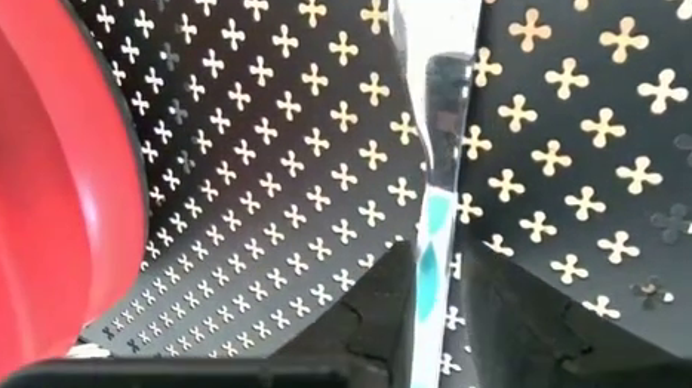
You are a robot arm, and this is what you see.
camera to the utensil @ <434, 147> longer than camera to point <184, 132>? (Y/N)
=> N
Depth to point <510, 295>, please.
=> 7 cm
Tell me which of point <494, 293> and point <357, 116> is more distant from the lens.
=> Point <357, 116>
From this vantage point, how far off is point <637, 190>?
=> 8 cm
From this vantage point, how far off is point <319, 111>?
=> 12 cm
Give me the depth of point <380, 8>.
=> 10 cm
